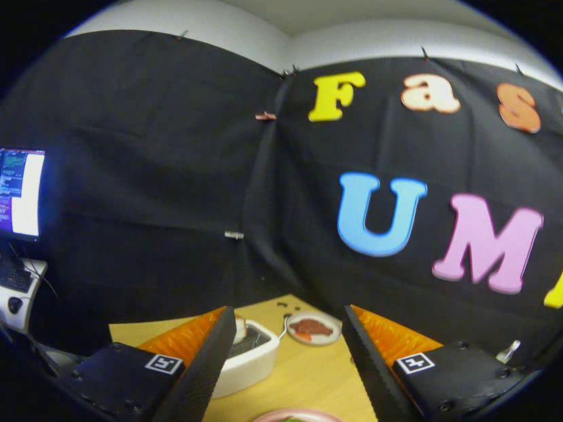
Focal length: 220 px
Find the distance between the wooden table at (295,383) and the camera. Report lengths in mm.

377 millimetres.

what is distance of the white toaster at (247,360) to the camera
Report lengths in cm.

30.7 centimetres.

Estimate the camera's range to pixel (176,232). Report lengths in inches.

35.9 inches.

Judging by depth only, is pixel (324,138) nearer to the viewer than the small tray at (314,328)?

No.

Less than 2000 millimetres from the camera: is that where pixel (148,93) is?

Yes.

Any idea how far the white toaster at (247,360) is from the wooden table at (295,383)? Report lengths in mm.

206 millimetres.

